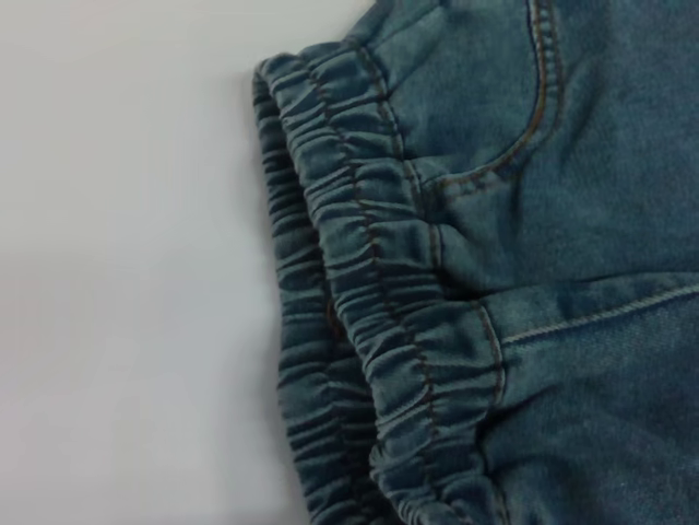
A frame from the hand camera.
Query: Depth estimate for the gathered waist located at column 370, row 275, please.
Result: About 238 millimetres.
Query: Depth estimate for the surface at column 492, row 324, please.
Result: About 225 millimetres.
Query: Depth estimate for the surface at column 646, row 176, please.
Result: About 269 millimetres.
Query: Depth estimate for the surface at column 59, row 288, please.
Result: About 250 millimetres.
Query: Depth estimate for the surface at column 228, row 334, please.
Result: About 248 millimetres.
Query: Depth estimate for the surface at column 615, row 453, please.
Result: About 231 millimetres.
